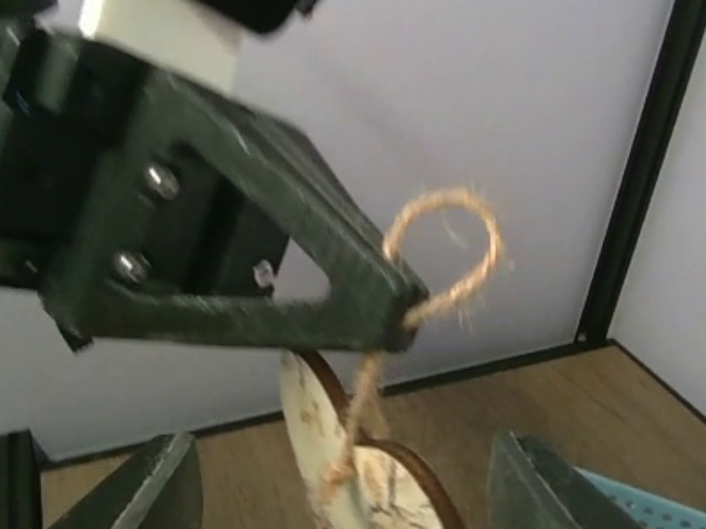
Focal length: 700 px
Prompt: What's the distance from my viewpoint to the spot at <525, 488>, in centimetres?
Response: The camera is 8.4 centimetres from the spot at <525, 488>.

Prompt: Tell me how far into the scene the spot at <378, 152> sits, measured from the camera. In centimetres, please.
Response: Maybe 71.0 centimetres.

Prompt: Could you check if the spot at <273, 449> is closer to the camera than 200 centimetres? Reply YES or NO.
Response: YES.

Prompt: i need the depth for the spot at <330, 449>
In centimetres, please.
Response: It's roughly 14.9 centimetres from the lens.

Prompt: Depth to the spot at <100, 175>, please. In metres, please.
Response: Somewhere near 0.164 metres.

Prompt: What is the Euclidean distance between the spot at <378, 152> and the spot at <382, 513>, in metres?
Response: Somewhere around 0.596 metres.

